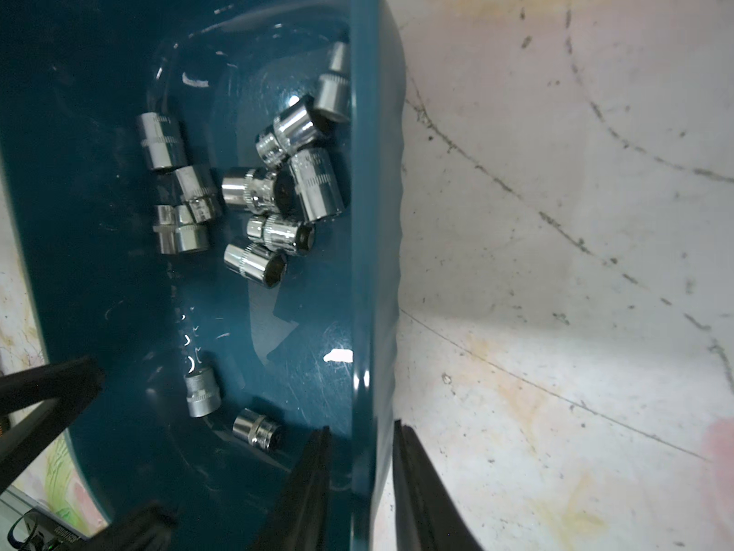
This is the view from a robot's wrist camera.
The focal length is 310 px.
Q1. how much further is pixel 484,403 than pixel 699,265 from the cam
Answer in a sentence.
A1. My estimate is 36 mm.

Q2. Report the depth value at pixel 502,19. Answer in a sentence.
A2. It's 104 mm away.

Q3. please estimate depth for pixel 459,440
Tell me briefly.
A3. 144 mm or so.

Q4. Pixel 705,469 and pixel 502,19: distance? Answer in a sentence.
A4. That's roughly 159 mm.

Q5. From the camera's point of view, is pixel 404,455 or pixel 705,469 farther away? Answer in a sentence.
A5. I think pixel 705,469.

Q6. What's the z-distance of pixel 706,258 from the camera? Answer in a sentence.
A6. It's roughly 99 mm from the lens.

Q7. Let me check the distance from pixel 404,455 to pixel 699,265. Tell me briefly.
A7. Roughly 106 mm.

